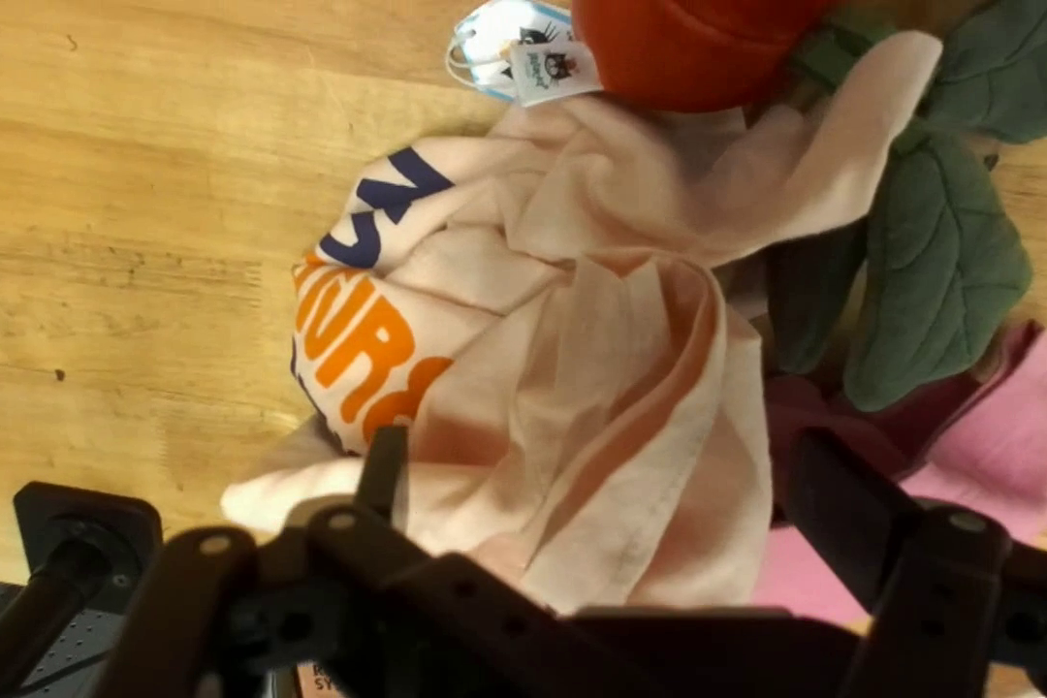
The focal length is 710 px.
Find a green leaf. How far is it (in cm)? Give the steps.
Location: (948, 258)
Edges: (928, 381), (967, 150)
Size in pixels = √((967 - 928)² + (381 - 150)²) = 234 px
True size ≈ 6.4 cm
Distance = focal length · true size / size in pixels = 710 · 6.4 / 234 = 19.4 cm
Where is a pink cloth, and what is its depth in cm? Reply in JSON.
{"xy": [969, 442], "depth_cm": 23.7}
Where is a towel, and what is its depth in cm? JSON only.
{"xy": [517, 321], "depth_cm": 21.8}
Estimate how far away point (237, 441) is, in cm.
34.7
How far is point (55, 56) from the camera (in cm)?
27.3
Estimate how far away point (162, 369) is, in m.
0.333
